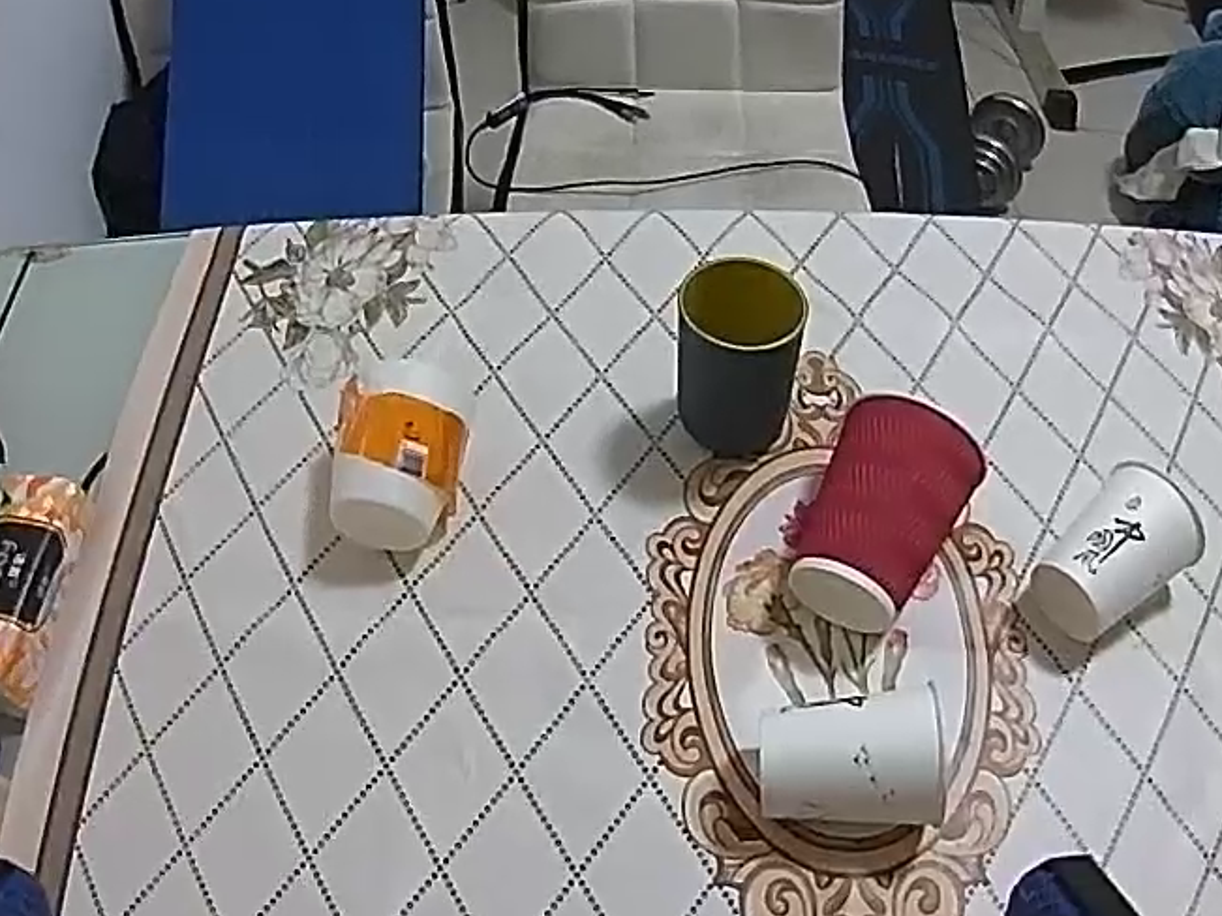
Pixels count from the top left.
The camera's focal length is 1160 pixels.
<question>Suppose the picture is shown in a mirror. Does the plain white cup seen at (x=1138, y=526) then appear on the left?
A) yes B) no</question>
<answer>A</answer>
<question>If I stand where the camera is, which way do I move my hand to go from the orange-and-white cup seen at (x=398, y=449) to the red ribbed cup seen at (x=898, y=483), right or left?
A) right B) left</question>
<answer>A</answer>
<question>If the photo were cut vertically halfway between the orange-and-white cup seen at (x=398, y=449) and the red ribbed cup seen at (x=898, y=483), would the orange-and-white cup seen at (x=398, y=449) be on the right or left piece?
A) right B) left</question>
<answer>B</answer>
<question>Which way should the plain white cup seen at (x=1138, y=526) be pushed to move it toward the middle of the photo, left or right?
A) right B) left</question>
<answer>B</answer>
